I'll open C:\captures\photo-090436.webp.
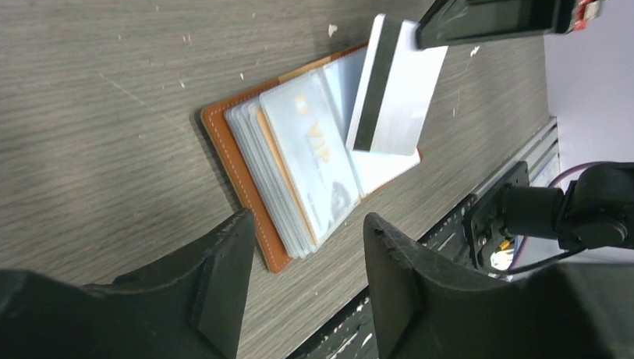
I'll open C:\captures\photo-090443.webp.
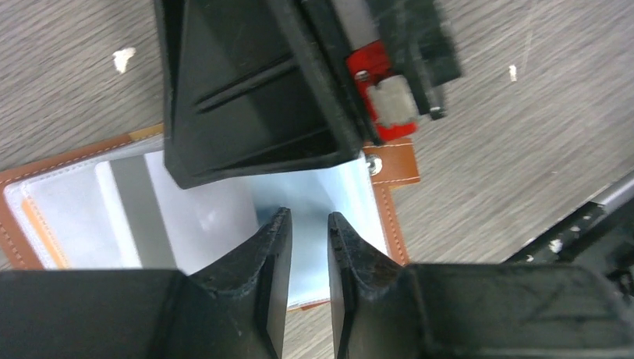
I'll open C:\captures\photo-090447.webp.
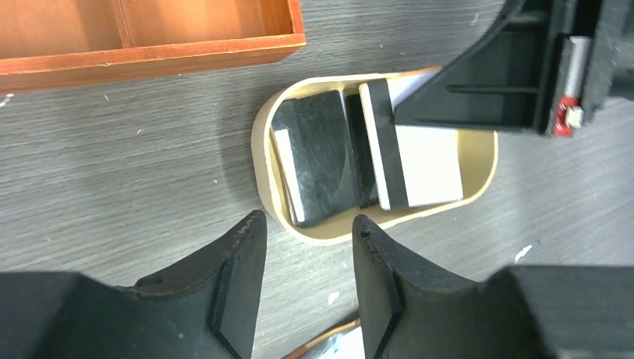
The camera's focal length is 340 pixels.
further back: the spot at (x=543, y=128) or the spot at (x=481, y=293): spot at (x=543, y=128)
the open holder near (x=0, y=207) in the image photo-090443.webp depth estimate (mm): 131
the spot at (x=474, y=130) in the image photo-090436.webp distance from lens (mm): 387
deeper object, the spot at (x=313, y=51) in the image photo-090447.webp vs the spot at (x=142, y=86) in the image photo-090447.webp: spot at (x=313, y=51) in the image photo-090447.webp
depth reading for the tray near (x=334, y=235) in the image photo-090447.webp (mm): 212
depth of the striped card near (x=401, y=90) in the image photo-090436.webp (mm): 222
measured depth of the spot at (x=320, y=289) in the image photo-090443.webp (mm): 162
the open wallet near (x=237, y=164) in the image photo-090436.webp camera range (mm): 175
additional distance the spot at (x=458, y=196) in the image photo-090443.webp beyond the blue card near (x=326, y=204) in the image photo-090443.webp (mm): 35
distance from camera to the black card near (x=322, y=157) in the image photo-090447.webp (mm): 222
